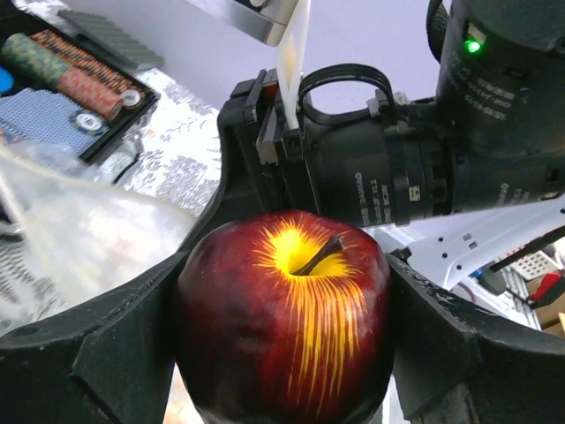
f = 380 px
front-most of the spot at pixel (168, 64), the spot at pixel (403, 192): The spot at pixel (403, 192).
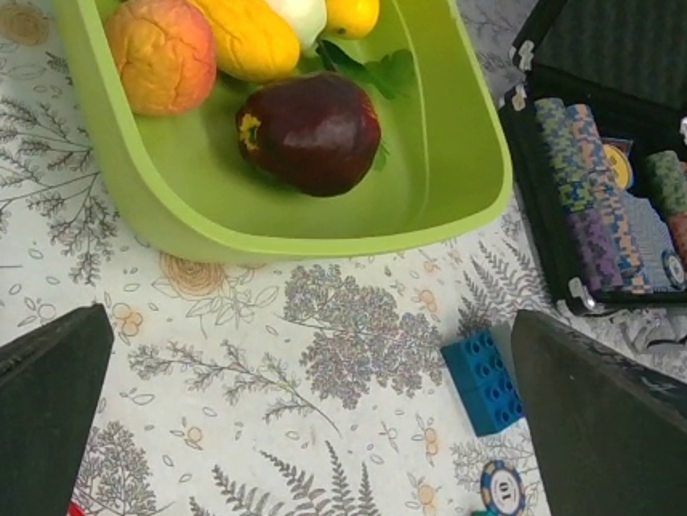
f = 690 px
front-most of the spot at pixel (159, 236), the spot at pixel (428, 68): The spot at pixel (159, 236).
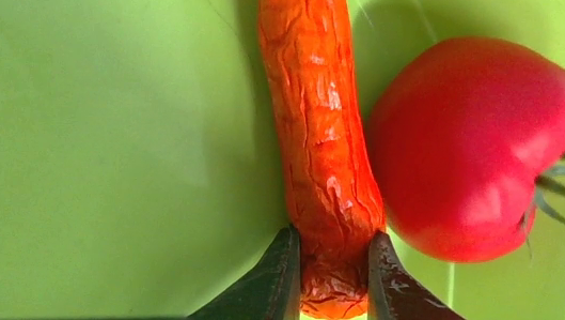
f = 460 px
front-most of the spot at pixel (295, 241), the spot at pixel (74, 151): The spot at pixel (74, 151).
